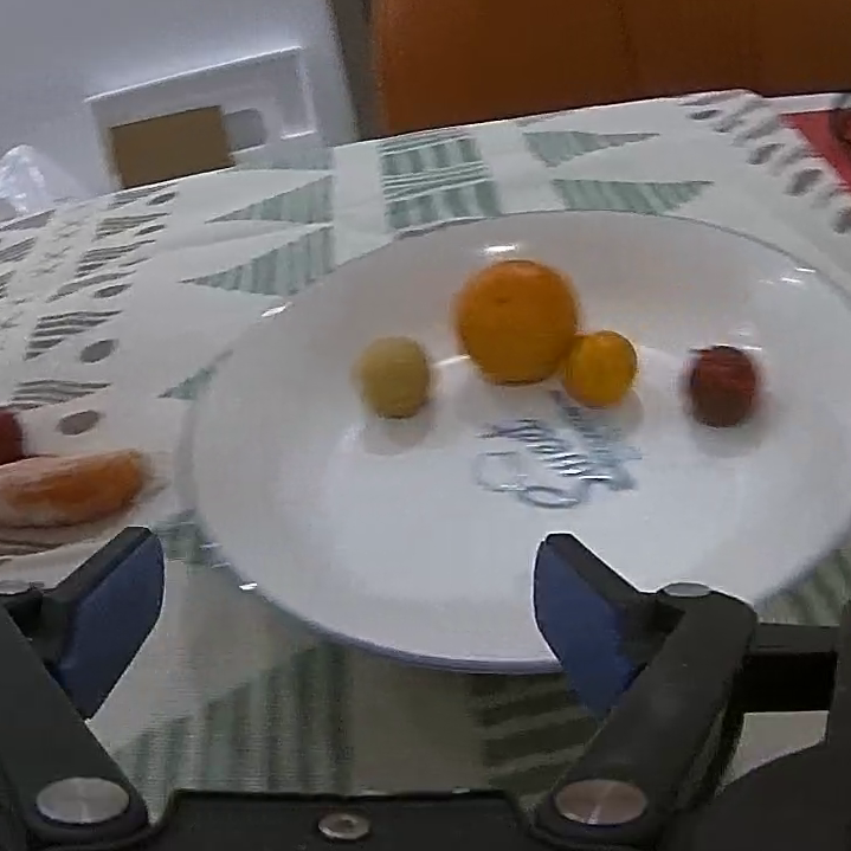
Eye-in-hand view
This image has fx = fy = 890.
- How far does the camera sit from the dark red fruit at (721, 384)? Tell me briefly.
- 25.0 centimeters, roughly.
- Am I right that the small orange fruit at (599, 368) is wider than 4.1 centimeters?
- nope
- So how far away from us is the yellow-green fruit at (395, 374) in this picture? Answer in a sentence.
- That's 29.0 centimeters.
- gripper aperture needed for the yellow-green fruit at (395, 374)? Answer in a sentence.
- I'd estimate 2.5 centimeters.
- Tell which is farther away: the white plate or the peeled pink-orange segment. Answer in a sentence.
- That would be the peeled pink-orange segment.
